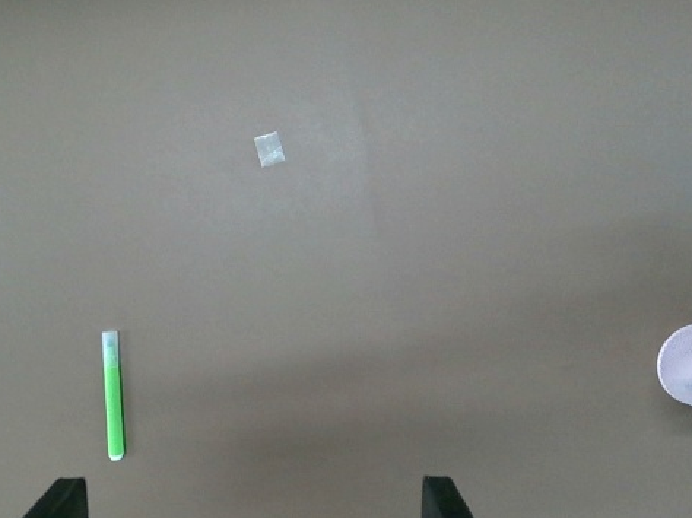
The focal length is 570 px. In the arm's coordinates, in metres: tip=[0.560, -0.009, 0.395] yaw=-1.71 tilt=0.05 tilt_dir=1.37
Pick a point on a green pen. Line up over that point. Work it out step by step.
Green pen: pixel (110, 337)
Spot straight below the gripper: (301, 302)
Offset right in the image ≈ -0.195 m
Offset up in the image ≈ -0.033 m
Image right, in the arm's axes = (cos(yaw), sin(yaw)) = (cos(-1.71), sin(-1.71)) = (-0.139, -0.990)
Image up, in the arm's axes = (-sin(yaw), cos(yaw)) = (0.990, -0.139)
Move = offset right * image right + offset up * image up = -0.195 * (-0.139, -0.990) + (-0.033) * (0.990, -0.139) = (-0.006, 0.198) m
New position = tip + move = (0.560, -0.009) + (-0.006, 0.198) = (0.554, 0.189) m
Length of the move = sqrt((-0.006)^2 + 0.198^2) = 0.198 m
Lined up already (within 0.02 m)? 0.198 >= 0.02, so no
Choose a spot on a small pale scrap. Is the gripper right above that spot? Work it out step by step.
Small pale scrap: pixel (269, 151)
Spot straight below the gripper: (301, 302)
Offset right in the image ≈ -0.030 m
Offset up in the image ≈ 0.150 m
Image right, in the arm's axes = (cos(yaw), sin(yaw)) = (cos(-1.71), sin(-1.71)) = (-0.139, -0.990)
Image up, in the arm's axes = (-sin(yaw), cos(yaw)) = (0.990, -0.139)
Move = offset right * image right + offset up * image up = -0.030 * (-0.139, -0.990) + 0.150 * (0.990, -0.139) = (0.153, 0.009) m
New position = tip + move = (0.560, -0.009) + (0.153, 0.009) = (0.713, 0.000) m
Length of the move = sqrt(0.153^2 + 0.009^2) = 0.153 m
Lined up (within 0.02 m)? 0.153 >= 0.02, so no
